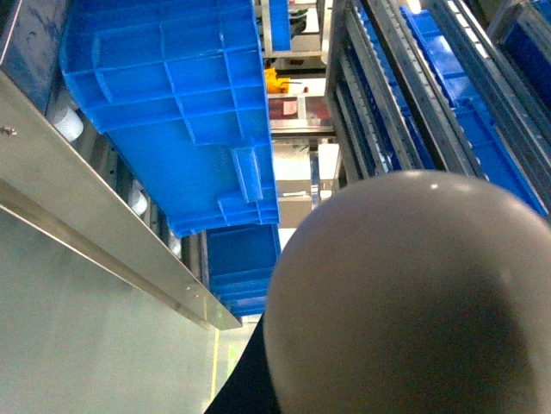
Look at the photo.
<question>I want to know how far pixel x=516, y=329 is from the camera.</question>
<answer>6.8 centimeters</answer>
<question>Tell me how far into the scene pixel x=536, y=169 sits, measured from the camera.</question>
<answer>63.8 centimeters</answer>
<question>Can you tell how far pixel x=340, y=59 is from the camera?</question>
<answer>108.5 centimeters</answer>
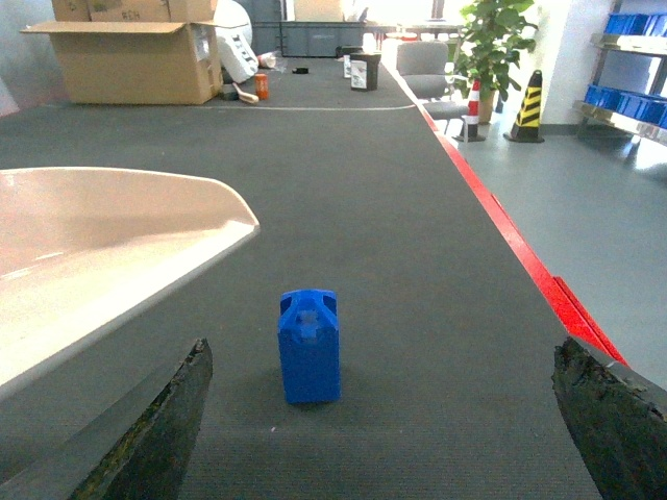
<question>I want to know how far pixel x=314, y=459 is from the camera.</question>
<answer>30.4 centimeters</answer>
<question>Tell me how far into the scene pixel x=385, y=454 sits, measured from the camera.</question>
<answer>30.6 centimeters</answer>
<question>Can you tell how far pixel x=46, y=254 is from the camera?</question>
<answer>28.6 centimeters</answer>
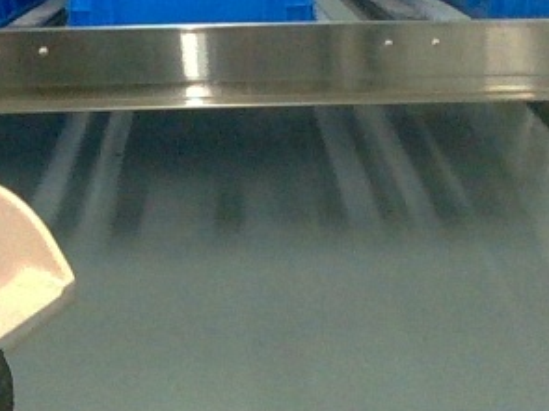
<question>I want to know how far pixel x=67, y=276 is from the camera.</question>
<answer>25.4 centimeters</answer>
<question>Tell me how far into the scene pixel x=54, y=77 sits, measured from the camera.</question>
<answer>89.2 centimeters</answer>
<question>Can you tell how far pixel x=38, y=43 is from the camera?</question>
<answer>87.3 centimeters</answer>
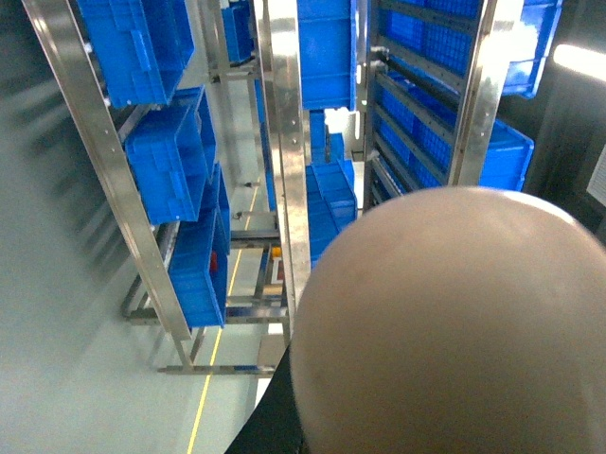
<question>I want to know how far pixel x=142, y=178 is from the camera.</question>
<answer>121.0 centimeters</answer>
<question>Tell me how far into the scene pixel x=405, y=420 sits, measured from the camera.</question>
<answer>6.4 centimeters</answer>
<question>Can you tell how far pixel x=320, y=29 is from the camera?</question>
<answer>104.3 centimeters</answer>
